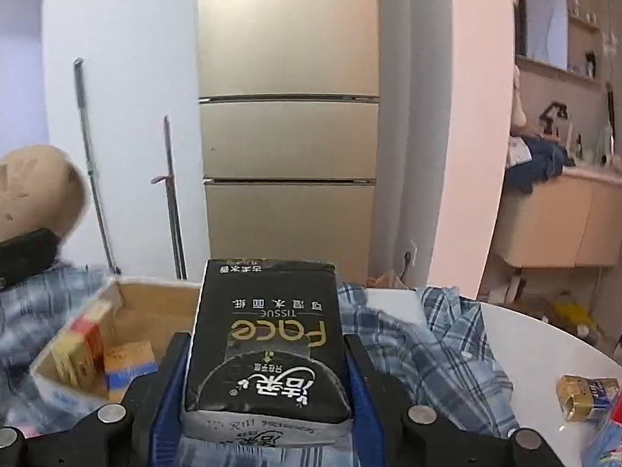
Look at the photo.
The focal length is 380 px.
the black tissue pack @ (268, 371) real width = 0.045 m
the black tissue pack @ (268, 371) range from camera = 0.100 m
